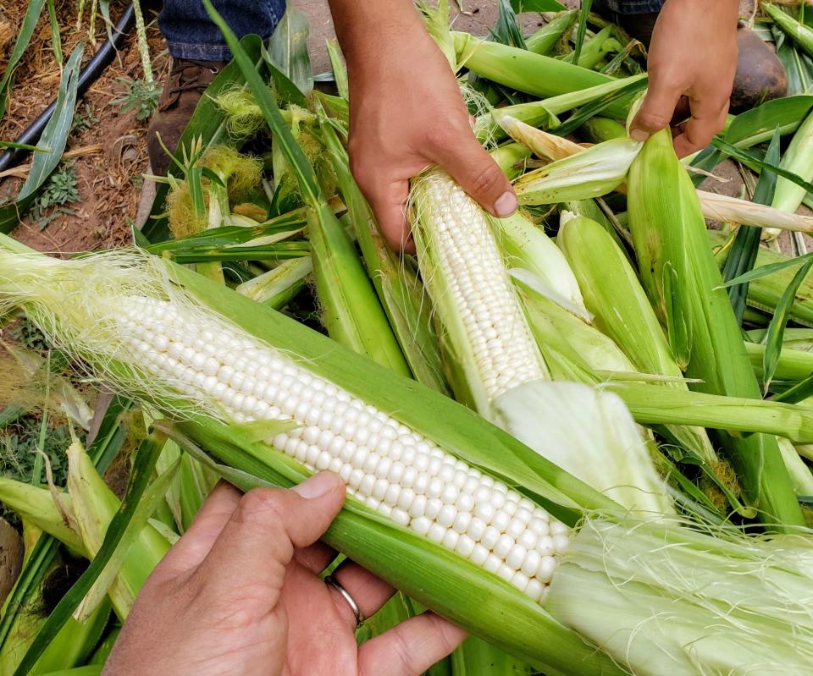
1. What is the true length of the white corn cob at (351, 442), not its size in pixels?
19.2cm
